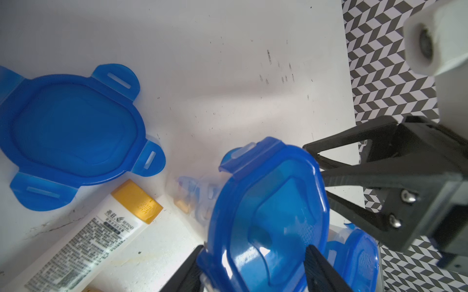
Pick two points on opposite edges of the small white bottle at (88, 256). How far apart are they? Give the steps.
True size ≈ 3.9 cm
Edges: (68, 233), (100, 269)
Apparent size = √((100 - 68)² + (269 - 233)²) = 48 px
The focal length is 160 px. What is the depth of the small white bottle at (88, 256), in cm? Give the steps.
Distance from the camera = focal length · true size / apparent size = 160 · 3.9 / 48 = 13.0 cm
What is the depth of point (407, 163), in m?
0.097
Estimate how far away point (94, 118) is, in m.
0.146
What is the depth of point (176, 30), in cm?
19.5
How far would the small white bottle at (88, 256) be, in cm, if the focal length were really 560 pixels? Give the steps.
Distance from the camera = focal length · true size / apparent size = 560 · 3.9 / 48 = 45.5 cm
